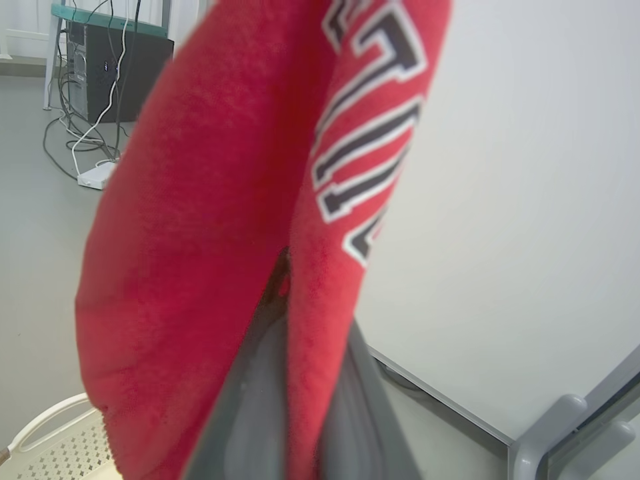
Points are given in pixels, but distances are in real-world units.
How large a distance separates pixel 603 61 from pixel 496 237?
27.8 cm

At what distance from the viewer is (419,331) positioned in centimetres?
68.0

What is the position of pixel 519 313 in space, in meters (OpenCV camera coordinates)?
(0.344, 0.127, 0.574)

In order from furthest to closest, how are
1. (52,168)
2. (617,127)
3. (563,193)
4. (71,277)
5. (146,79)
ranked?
1. (146,79)
2. (52,168)
3. (71,277)
4. (563,193)
5. (617,127)

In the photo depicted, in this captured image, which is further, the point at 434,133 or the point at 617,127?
the point at 434,133

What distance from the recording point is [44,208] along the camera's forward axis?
0.941m

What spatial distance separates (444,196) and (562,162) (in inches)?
6.81

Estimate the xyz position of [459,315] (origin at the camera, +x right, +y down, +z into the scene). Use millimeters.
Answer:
(262, 143, 627)

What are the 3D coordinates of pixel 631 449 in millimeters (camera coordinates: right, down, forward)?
(535, 359, 545)

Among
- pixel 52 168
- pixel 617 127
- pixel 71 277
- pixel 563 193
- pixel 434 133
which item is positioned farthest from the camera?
pixel 52 168

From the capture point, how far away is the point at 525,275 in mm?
551

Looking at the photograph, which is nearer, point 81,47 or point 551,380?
point 551,380

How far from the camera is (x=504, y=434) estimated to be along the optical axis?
65.5 cm

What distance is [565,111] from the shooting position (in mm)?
462

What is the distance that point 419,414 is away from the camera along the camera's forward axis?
735 millimetres

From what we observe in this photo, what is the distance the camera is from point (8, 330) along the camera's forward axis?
0.600 meters

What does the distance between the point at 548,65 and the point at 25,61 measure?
2540 millimetres

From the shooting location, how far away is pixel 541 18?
44.4cm

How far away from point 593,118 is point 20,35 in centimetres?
264.0

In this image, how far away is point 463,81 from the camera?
1.688ft

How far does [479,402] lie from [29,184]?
4.683ft

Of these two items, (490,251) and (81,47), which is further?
(81,47)

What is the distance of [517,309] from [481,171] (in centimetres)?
24.6
